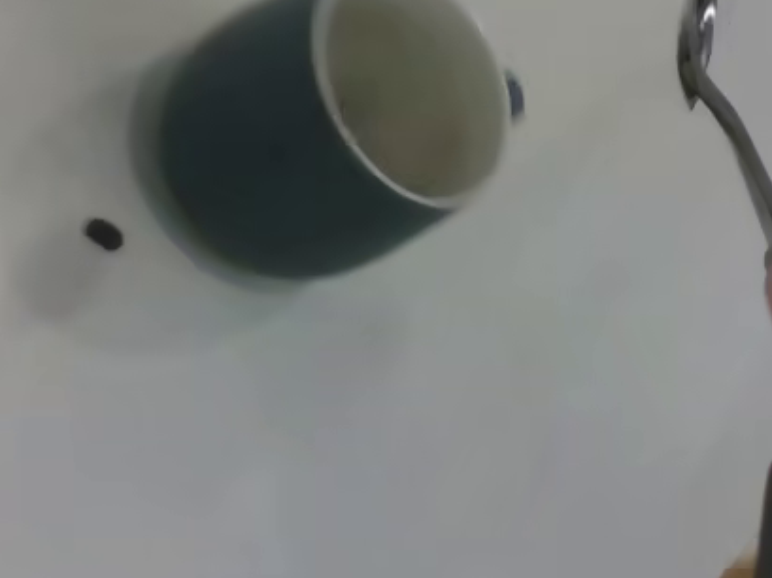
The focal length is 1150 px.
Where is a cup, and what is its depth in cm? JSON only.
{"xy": [353, 170], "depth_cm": 34.0}
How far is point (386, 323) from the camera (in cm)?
44.5
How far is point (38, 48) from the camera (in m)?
0.371
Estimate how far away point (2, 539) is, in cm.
32.4
